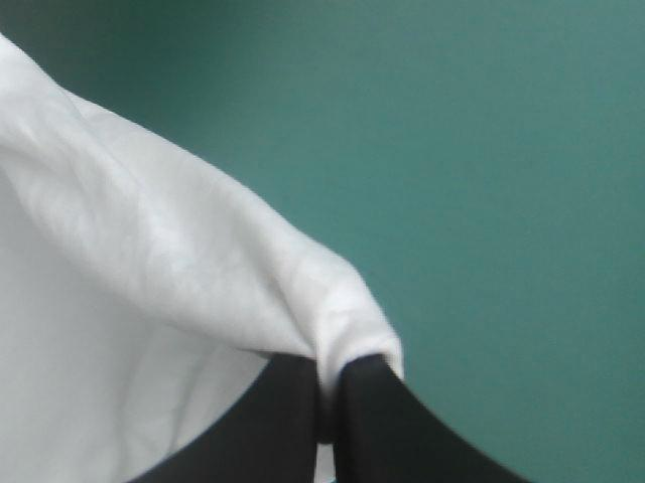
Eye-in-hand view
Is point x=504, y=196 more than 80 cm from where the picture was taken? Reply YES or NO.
NO.

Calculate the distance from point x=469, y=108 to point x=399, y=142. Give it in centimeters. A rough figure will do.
~6 cm.

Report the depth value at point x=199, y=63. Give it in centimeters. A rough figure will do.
~33 cm.

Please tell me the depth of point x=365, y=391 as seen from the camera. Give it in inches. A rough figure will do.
~3 in.

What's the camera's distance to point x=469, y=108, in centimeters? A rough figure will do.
~36 cm.

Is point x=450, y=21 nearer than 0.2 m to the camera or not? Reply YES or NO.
NO.

